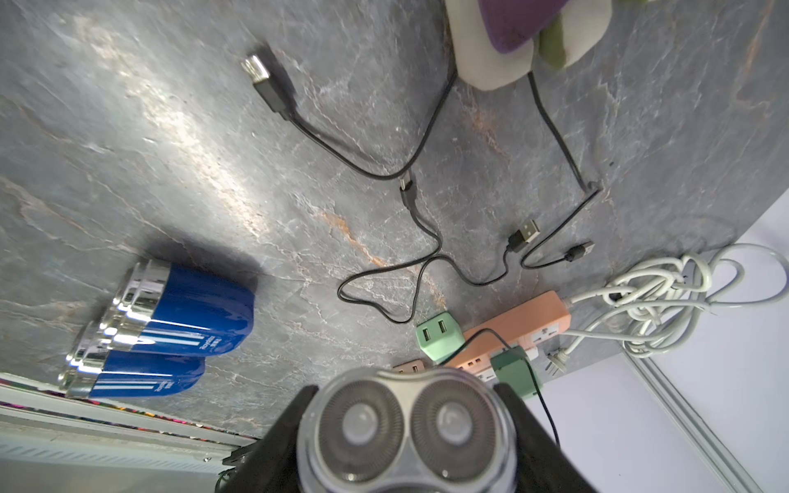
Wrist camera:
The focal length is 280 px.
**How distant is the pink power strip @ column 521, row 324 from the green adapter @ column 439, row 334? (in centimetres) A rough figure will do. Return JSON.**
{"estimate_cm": 10}

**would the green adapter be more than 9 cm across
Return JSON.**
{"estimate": false}

